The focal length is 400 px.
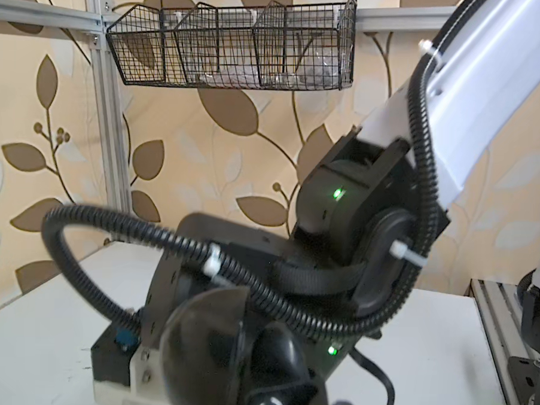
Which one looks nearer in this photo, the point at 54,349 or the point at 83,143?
the point at 54,349

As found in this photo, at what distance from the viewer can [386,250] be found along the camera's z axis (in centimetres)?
20.7

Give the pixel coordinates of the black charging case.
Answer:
[206, 354]

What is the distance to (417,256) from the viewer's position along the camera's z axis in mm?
211

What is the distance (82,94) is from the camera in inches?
30.89

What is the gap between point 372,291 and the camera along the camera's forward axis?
0.693ft

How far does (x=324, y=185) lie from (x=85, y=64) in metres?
0.708

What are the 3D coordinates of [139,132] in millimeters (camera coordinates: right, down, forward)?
(-273, -138, 851)

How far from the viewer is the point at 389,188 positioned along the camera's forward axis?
0.215 m

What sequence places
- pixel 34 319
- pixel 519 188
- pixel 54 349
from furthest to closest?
pixel 519 188, pixel 34 319, pixel 54 349

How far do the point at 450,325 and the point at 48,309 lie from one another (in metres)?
0.601

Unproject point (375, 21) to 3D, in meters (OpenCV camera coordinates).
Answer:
(0.169, -0.268, 0.626)

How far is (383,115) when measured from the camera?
0.820 feet

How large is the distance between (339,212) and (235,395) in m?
0.148

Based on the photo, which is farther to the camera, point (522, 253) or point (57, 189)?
point (57, 189)

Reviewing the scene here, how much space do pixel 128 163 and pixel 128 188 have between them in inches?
2.04

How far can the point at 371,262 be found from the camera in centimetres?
20.6

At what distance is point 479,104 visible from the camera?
0.235 m
